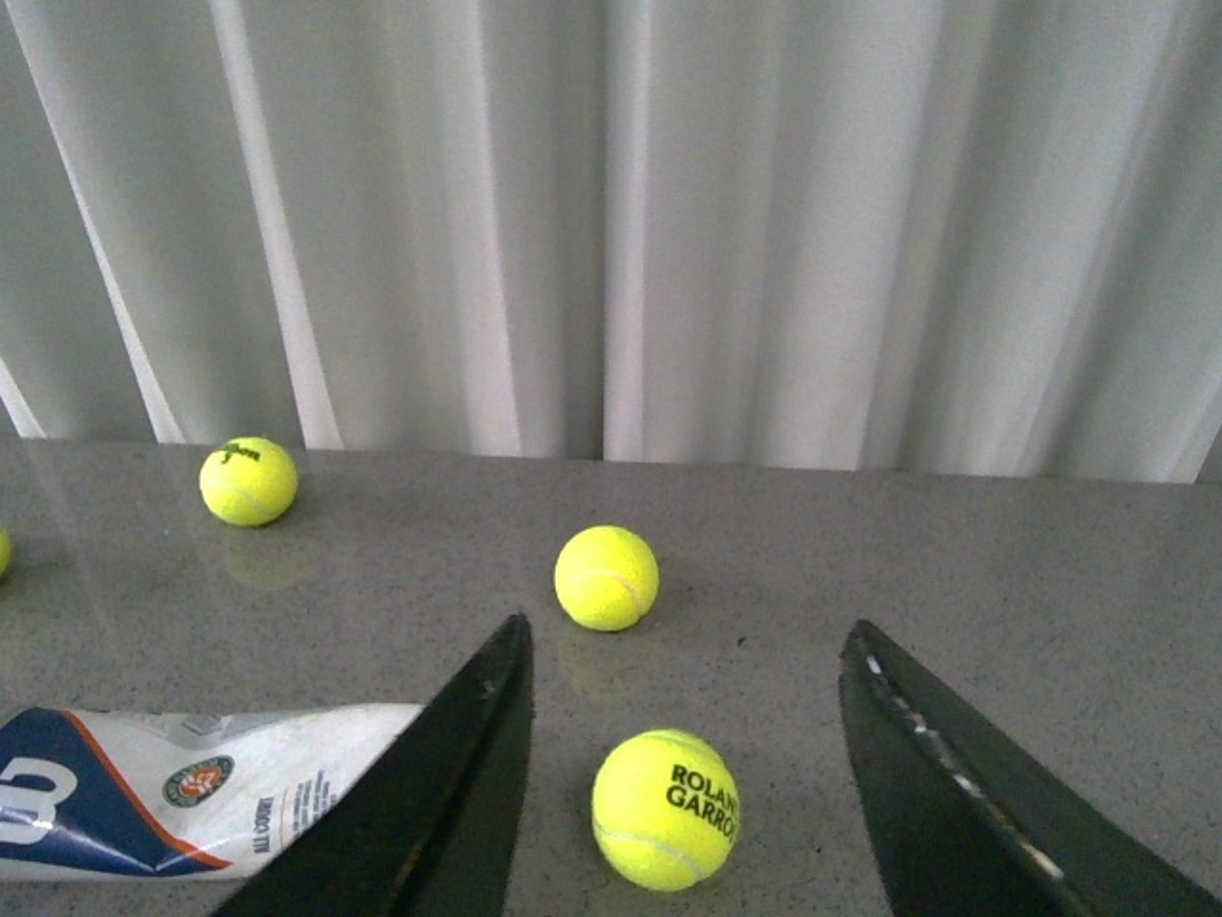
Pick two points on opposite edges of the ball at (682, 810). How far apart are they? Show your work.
Real size ≈ 6.6 cm
Opposite edges: (592, 810), (739, 810)
Size in pixels = 739 − 592 = 147 px
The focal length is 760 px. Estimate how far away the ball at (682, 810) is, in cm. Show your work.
Distance from the camera = focal length × real size / size in pixels = 760 × 6.6 / 147 = 34.1 cm
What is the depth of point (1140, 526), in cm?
61.9
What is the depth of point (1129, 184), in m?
0.557
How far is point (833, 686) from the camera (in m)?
0.464
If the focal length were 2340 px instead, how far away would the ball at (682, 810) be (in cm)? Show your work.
Distance from the camera = focal length × real size / size in pixels = 2340 × 6.6 / 147 = 105.1 cm
